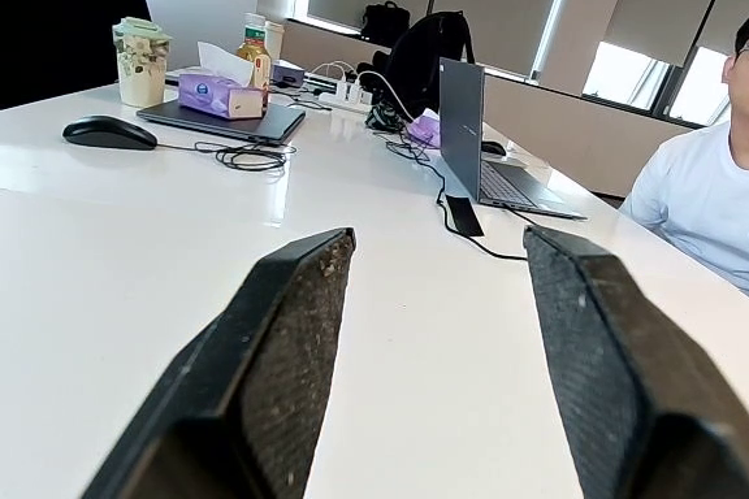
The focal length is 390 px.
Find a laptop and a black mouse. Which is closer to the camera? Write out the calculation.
Laptop: pixel (463, 155), depth ≈ 77.3 cm
Black mouse: pixel (102, 131), depth ≈ 53.7 cm
Depths: 53.7 < 77.3
Closer to the camera: black mouse
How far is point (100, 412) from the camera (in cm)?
21.8
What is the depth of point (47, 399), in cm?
21.7
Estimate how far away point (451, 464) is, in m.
0.243
